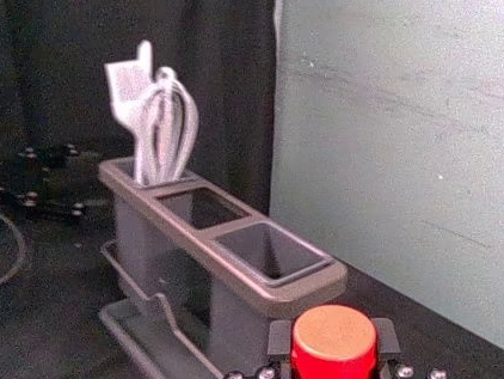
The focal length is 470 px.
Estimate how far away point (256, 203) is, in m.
1.121
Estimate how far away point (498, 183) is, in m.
0.761
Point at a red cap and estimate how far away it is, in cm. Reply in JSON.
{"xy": [332, 336], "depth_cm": 13.4}
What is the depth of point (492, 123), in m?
0.749
